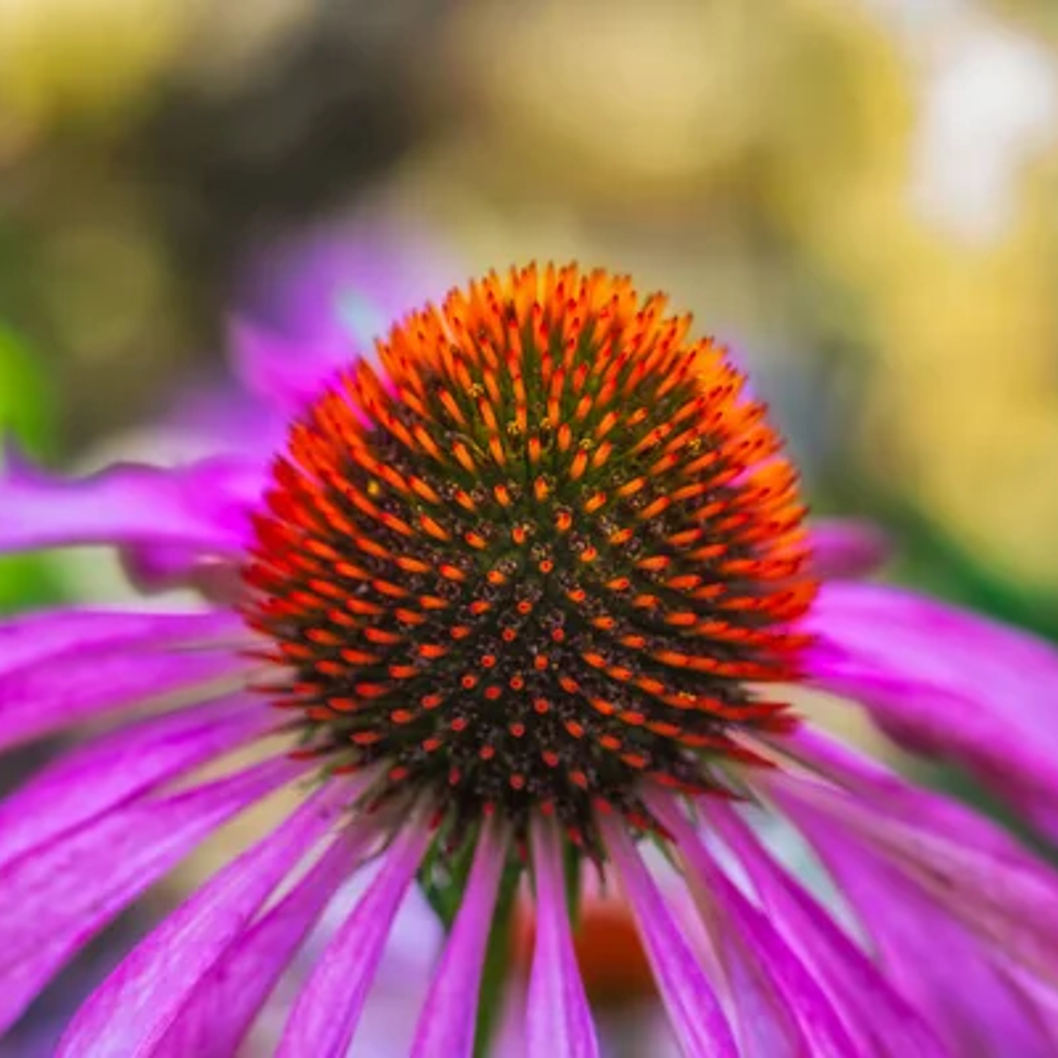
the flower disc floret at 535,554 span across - 3.1 centimetres
